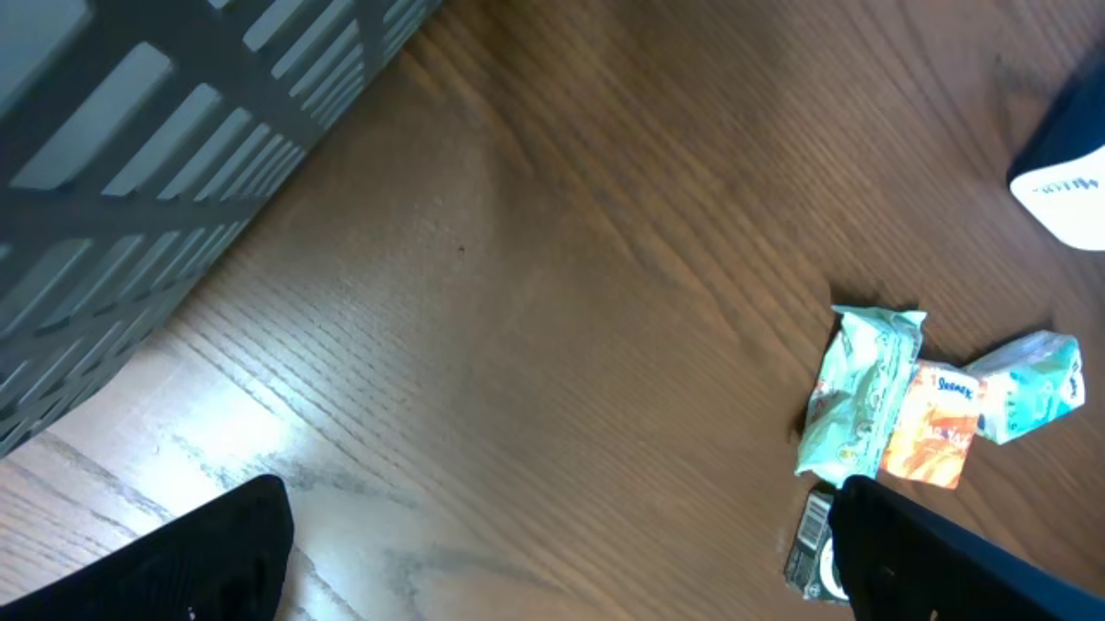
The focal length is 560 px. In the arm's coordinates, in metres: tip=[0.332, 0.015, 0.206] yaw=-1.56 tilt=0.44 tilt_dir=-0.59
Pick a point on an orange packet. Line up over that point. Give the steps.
Orange packet: at (938, 416)
Where the gripper would land: (452, 335)
Error right in the picture ≈ 0.296 m
Error up in the picture ≈ -0.054 m
Picture right, in the arm's axes = (cos(yaw), sin(yaw)) = (cos(-1.56), sin(-1.56)) = (0.011, -1.000)
Picture up, in the arm's axes = (-sin(yaw), cos(yaw)) = (1.000, 0.011)
Move = error right · picture right + error up · picture up = 0.296 · (0.011, -1.000) + (-0.054) · (1.000, 0.011) = (-0.051, -0.297) m
New position = tip + move = (0.332, 0.015) + (-0.051, -0.297) = (0.281, -0.282) m
Length of the move = √((-0.051)² + (-0.297)²) = 0.301 m
Lined up to begin with (within 0.02 m)? 0.301 ≥ 0.02, so no
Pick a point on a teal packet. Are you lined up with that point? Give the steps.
Teal packet: at (869, 363)
Where the gripper would land: (452, 335)
Error right in the picture ≈ 0.240 m
Error up in the picture ≈ -0.018 m
Picture right, in the arm's axes = (cos(yaw), sin(yaw)) = (cos(-1.56), sin(-1.56)) = (0.011, -1.000)
Picture up, in the arm's axes = (-sin(yaw), cos(yaw)) = (1.000, 0.011)
Move = error right · picture right + error up · picture up = 0.240 · (0.011, -1.000) + (-0.018) · (1.000, 0.011) = (-0.015, -0.240) m
New position = tip + move = (0.332, 0.015) + (-0.015, -0.240) = (0.317, -0.225) m
Length of the move = √((-0.015)² + (-0.240)²) = 0.240 m
Lined up (within 0.02 m)? 0.240 ≥ 0.02, so no
